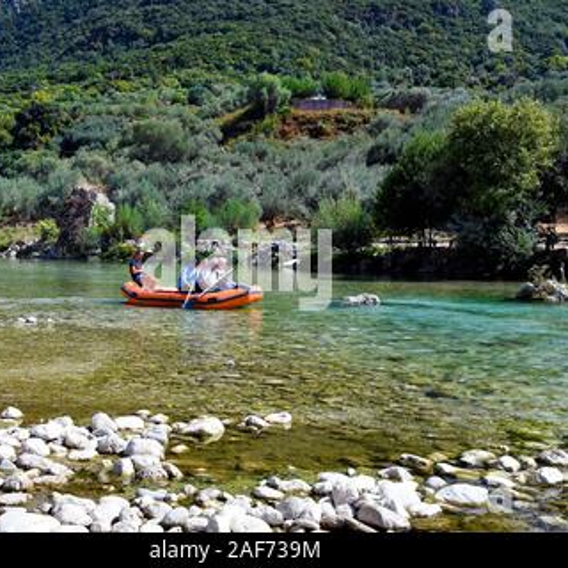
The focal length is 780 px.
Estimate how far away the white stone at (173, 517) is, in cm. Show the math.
Endpoints: (163, 517), (188, 517)
True size ≈ 21.6 cm
Apparent size = 188 − 163 = 25 px
Depth = focal length × true size ÷ apparent size = 780 × 21.6 ÷ 25 = 673.9 cm
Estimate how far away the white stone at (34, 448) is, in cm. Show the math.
Endpoints: (22, 444), (50, 453)
True size ≈ 33.1 cm
Apparent size = √((50 − 22)² + (453 − 444)²) = 29 px
Depth = focal length × true size ÷ apparent size = 780 × 33.1 ÷ 29 = 890.3 cm
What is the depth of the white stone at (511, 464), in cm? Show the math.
Endpoints: (499, 457), (519, 470)
True size ≈ 26.8 cm
Apparent size = √((519 − 499)² + (470 − 457)²) = 24 px
Depth = focal length × true size ÷ apparent size = 780 × 26.8 ÷ 24 = 871.0 cm
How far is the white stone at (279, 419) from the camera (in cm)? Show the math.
Endpoints: (263, 418), (292, 418)
True size ≈ 40.2 cm
Apparent size = 292 − 263 = 29 px
Depth = focal length × true size ÷ apparent size = 780 × 40.2 ÷ 29 = 1081.2 cm
